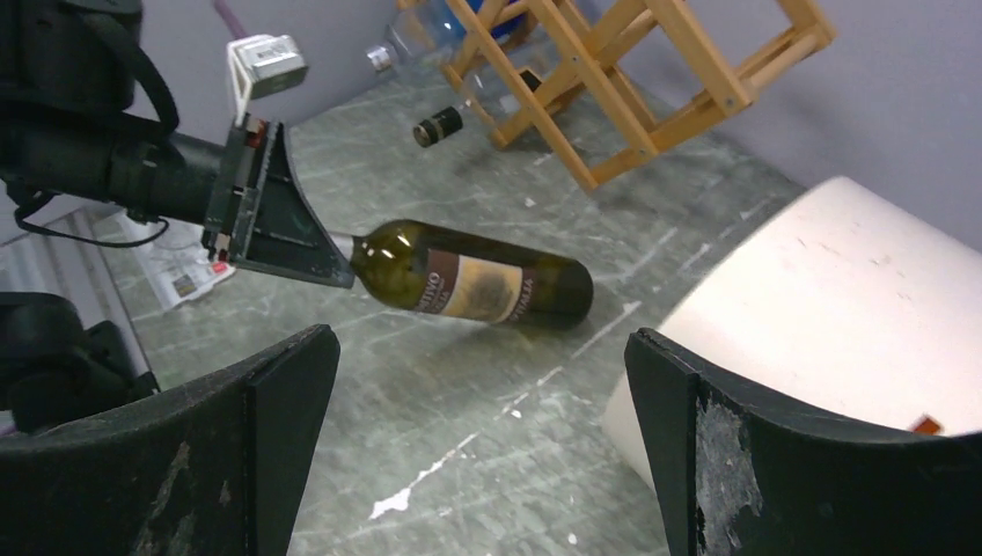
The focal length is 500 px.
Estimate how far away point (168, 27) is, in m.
0.559
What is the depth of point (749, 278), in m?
0.250
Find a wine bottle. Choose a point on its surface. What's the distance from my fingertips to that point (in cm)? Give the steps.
Where the fingertips would meet: pixel (480, 338), depth ≈ 14.9 cm
Wine bottle: pixel (438, 271), depth ≈ 37.1 cm
Ahead = object depth − fingertip depth = 37.1 − 14.9 = 22.2 cm
Right of the fingertips ≈ -4.0 cm
Down from the fingertips ≈ -2.2 cm
Distance = √(ahead² + right² + down²) = √(22.2² + (-4.0)² + (-2.2)²) = 22.7 cm
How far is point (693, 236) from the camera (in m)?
0.569
